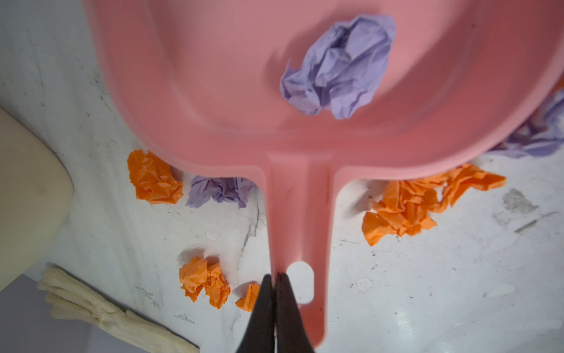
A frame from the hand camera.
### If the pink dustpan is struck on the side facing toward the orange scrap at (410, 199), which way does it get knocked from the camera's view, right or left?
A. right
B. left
B

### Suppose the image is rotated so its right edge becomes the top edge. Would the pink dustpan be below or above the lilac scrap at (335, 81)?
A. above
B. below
B

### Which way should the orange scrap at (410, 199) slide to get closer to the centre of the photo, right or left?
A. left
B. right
A

